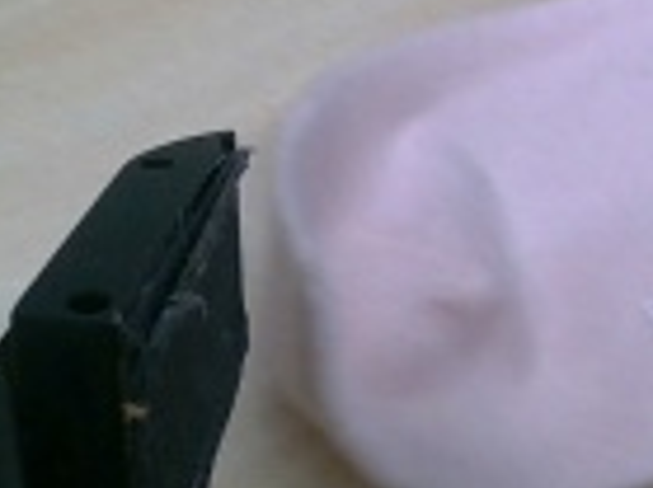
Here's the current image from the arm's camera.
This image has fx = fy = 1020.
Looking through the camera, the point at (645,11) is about 17.9 cm away.
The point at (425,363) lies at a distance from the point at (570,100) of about 5.4 cm.
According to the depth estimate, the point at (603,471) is 14.2 cm from the camera.
